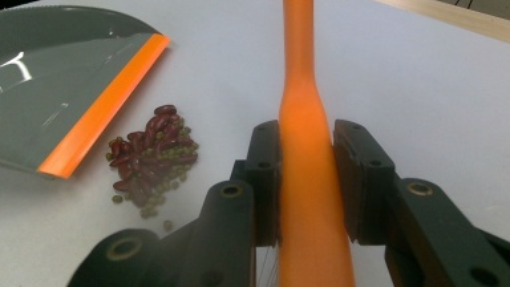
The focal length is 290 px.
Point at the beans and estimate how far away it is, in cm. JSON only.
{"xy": [152, 158], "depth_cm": 19.7}
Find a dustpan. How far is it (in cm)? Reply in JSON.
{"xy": [59, 76], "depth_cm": 26.9}
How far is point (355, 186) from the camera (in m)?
0.080
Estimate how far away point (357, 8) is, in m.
0.345
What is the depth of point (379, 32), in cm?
30.5
